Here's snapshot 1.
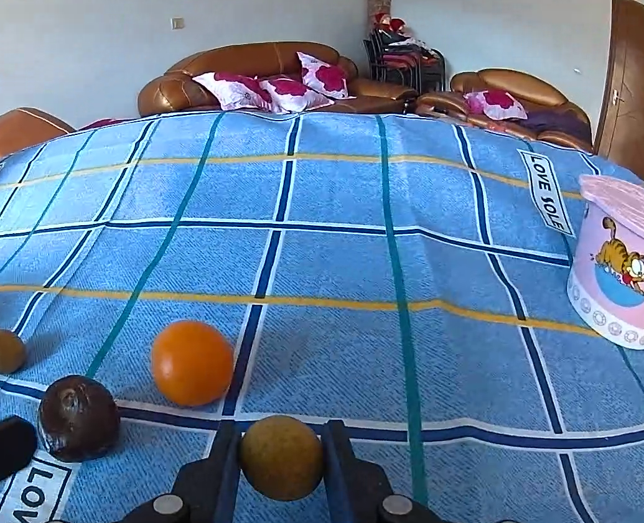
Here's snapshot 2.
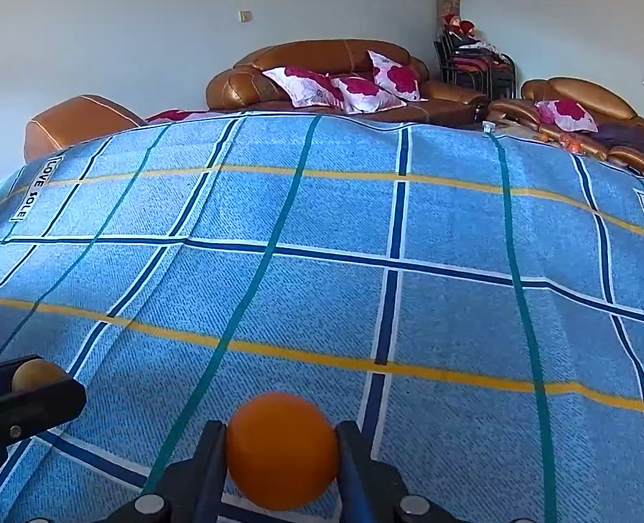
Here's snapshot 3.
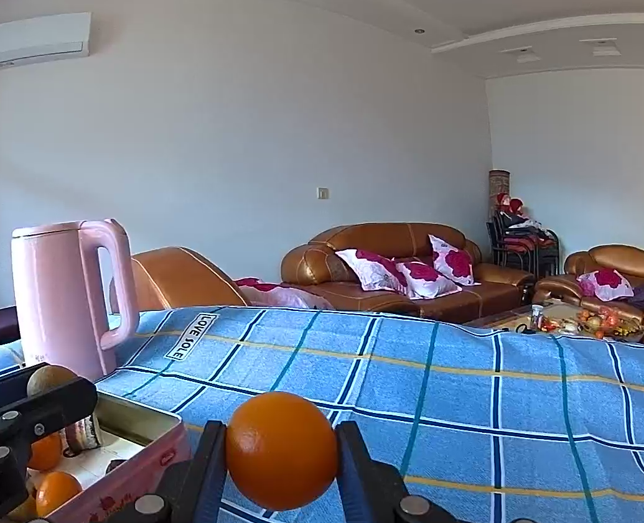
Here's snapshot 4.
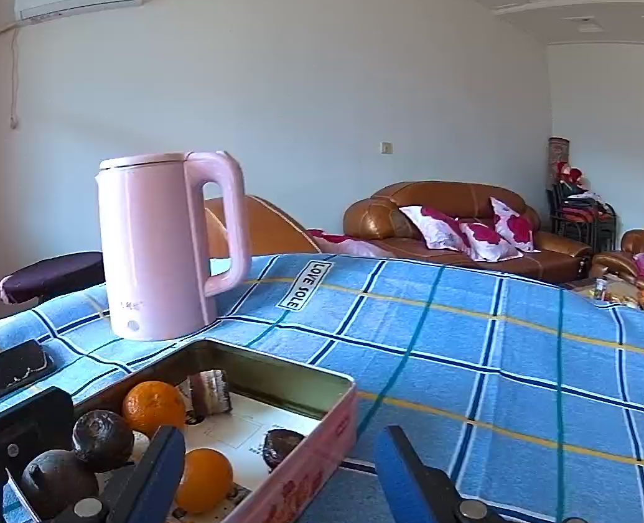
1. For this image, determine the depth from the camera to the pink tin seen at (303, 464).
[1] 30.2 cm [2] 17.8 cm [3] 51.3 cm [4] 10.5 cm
[2]
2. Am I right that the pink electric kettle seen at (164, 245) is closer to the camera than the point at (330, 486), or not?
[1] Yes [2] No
[2]
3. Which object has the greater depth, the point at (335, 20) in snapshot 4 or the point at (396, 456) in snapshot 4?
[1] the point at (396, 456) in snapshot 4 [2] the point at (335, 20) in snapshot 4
[2]
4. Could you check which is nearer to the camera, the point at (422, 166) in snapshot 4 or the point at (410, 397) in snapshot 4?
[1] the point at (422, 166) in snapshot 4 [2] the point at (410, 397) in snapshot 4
[2]
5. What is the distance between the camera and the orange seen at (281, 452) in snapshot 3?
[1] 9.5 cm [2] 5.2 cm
[1]
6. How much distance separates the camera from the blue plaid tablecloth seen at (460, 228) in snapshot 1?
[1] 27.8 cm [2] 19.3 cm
[1]
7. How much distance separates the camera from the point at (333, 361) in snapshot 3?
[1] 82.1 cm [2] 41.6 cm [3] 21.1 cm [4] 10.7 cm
[2]
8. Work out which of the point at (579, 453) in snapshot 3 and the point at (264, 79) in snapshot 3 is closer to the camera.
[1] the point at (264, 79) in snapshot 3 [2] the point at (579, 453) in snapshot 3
[2]
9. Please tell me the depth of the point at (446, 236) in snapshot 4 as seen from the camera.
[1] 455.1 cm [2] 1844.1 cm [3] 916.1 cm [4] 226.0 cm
[4]
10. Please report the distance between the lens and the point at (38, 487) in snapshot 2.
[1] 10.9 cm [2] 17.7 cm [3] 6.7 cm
[1]
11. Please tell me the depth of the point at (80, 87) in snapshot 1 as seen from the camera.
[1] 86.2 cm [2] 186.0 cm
[2]
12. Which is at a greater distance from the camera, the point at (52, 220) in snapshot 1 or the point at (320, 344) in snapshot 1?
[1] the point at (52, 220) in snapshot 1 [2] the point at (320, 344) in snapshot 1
[1]
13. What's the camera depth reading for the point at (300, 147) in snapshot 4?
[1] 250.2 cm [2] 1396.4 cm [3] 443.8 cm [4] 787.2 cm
[1]
